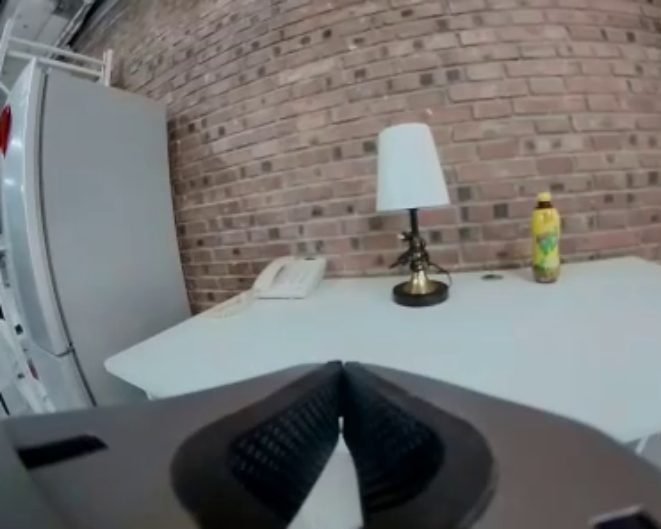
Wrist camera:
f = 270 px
Estimate the camera's range to the spot at pixel (x=364, y=326). Give it in mm. Roughly is fine. Reply in plain English.
The photo places the spot at pixel (x=364, y=326) at a depth of 519 millimetres.
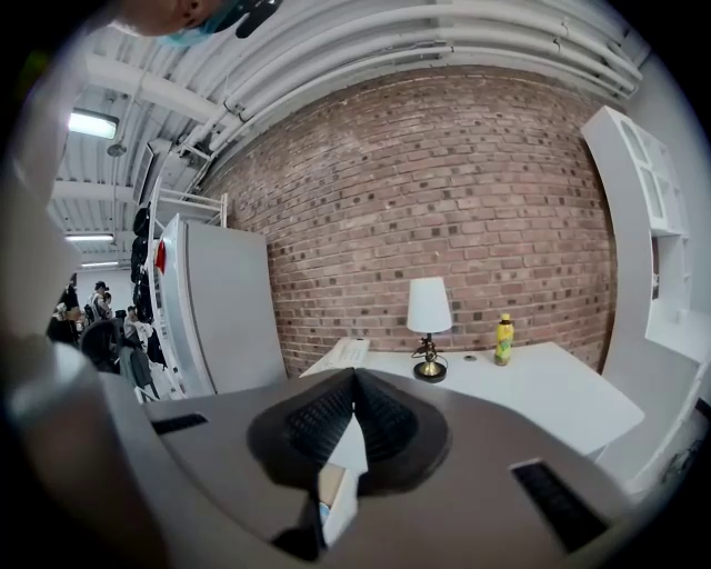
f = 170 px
Estimate the camera's range to the spot at pixel (x=223, y=231). Give it in mm. Roughly is fine. Reply in plain English.
The photo places the spot at pixel (x=223, y=231) at a depth of 704 millimetres.
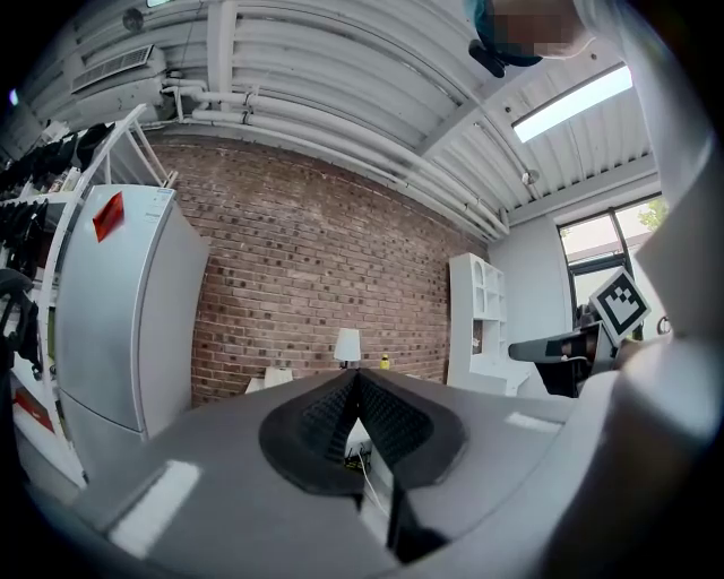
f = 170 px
Estimate the camera's range to the spot at pixel (x=235, y=390). Give it in mm. Roughly is fine. Reply in plain English.
The photo places the spot at pixel (x=235, y=390) at a depth of 819 millimetres.
